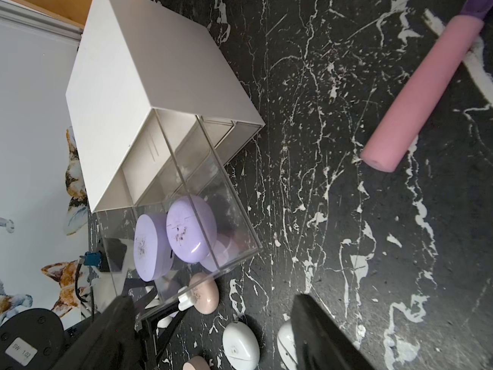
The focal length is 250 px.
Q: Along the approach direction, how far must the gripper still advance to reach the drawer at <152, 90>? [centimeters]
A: 16.2 cm more.
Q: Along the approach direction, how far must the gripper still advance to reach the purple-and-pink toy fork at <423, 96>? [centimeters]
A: 11.4 cm more.
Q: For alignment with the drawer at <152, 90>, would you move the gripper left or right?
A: Left!
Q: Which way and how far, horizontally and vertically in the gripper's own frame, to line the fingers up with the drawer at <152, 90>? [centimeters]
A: To center the drawer at <152, 90> on the tool axis, the gripper moves 5.5 cm to the left and 4.1 cm up.
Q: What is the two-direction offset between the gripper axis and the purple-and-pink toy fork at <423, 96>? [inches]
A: It's 5.6 in to the right and 1.9 in up.
